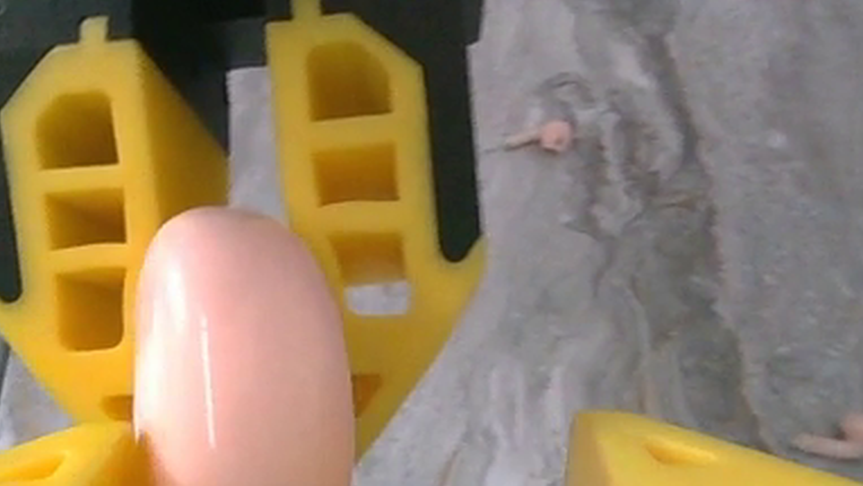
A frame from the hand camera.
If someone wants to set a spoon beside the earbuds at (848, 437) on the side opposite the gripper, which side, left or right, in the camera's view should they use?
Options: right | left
right
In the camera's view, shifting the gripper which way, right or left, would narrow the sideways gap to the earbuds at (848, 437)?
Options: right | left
right
